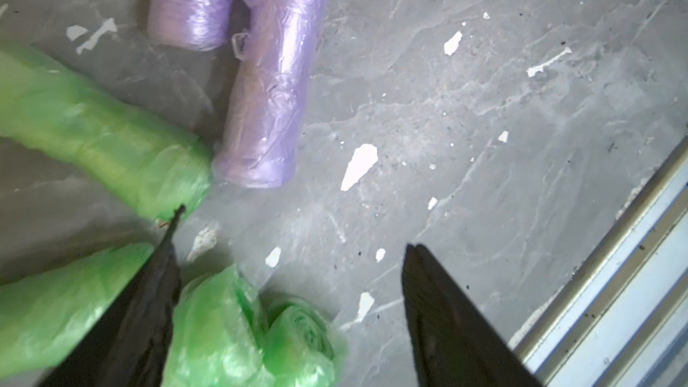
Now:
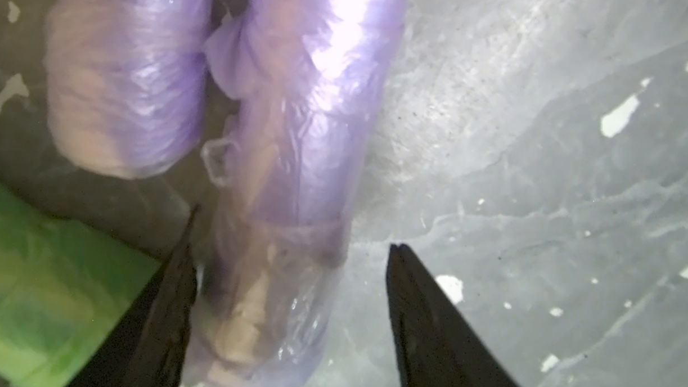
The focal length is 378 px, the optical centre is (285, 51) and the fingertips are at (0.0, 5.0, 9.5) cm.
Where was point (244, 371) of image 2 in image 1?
[250, 164]
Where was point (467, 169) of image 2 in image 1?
[374, 75]
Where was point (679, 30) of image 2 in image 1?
out of view
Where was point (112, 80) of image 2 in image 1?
out of view
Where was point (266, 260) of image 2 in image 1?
[265, 91]
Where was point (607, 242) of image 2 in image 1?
[456, 119]
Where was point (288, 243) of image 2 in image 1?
[276, 81]
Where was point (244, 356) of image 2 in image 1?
[251, 154]
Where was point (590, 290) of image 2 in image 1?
[450, 151]
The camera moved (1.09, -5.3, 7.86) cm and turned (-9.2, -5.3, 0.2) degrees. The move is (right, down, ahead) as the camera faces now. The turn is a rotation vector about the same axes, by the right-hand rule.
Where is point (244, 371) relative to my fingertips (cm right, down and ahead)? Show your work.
Match in image 1: (250, 164)
Lens distortion: small
Without the rotation = (250, 164) rotated by (9.2, 5.3, -0.2) degrees = (286, 100)
Shift in y = 100 − 371 = -271 px
Pixels from centre = 100 − 51 = 49 px
Depth = (focal length × move down − pixels from centre × move ahead) / shift = (378 × (-5.3) − 49 × 7.86) / (-271) = (-2003.4 − 385.14) / (-271) = -2388.54 / (-271) = 8.8 cm
Right of the camera ≈ -1.0 cm
Down from the camera ≈ 7.0 cm
From the fingertips = (right, down, depth) − fingertips = (-1.0, 7.0, 8.8) − (0.0, 5.0, 9.5) = (-1.0, 2.0, -0.7) cm
If I closed now, would that point be between the fingertips? maybe
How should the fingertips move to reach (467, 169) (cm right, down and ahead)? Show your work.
Match in image 1: (374, 75)
Lens distortion: small
Without the rotation = (374, 75) rotated by (9.2, 5.3, -0.2) degrees = (412, 14)
Shift in y = 14 − 169 = -155 px
Pixels from centre = 14 − 51 = -37 px
Depth = (focal length × move down − pixels from centre × move ahead) / shift = (378 × (-5.3) − (-37) × 7.86) / (-155) = (-2003.4 − (-290.82)) / (-155) = -1712.58 / (-155) = 11.0 cm
Right of the camera ≈ 5.3 cm
Down from the camera ≈ 3.2 cm
From the fingertips = (right, down, depth) − fingertips = (5.3, 3.2, 11.0) − (0.0, 5.0, 9.5) = (5.3, -1.8, 1.5) cm
If I closed now, would that point be between the fingertips? no
